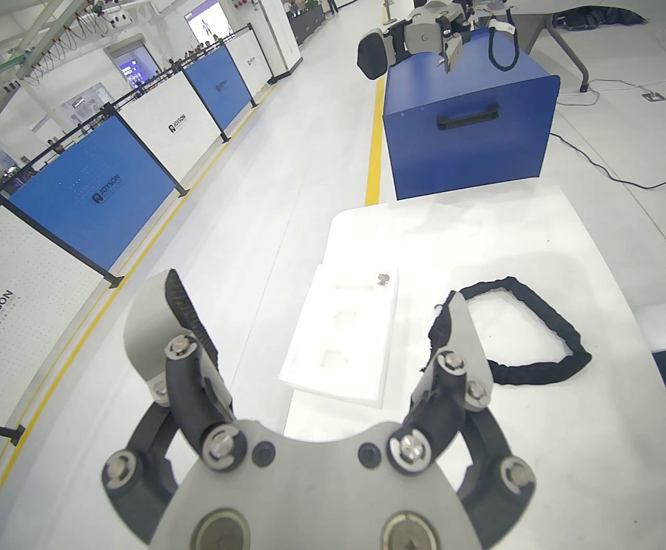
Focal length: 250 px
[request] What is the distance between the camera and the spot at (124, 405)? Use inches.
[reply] 58.4 inches, roughly.
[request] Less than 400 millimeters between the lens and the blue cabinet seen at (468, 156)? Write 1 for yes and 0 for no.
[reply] 0
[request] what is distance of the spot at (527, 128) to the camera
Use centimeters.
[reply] Looks like 59.7 centimeters.
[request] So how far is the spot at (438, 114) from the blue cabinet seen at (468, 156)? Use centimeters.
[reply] The distance is about 14.9 centimeters.
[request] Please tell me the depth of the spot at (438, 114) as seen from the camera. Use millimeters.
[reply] I'd estimate 620 millimeters.
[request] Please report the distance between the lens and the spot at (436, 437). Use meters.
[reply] Around 0.067 meters.
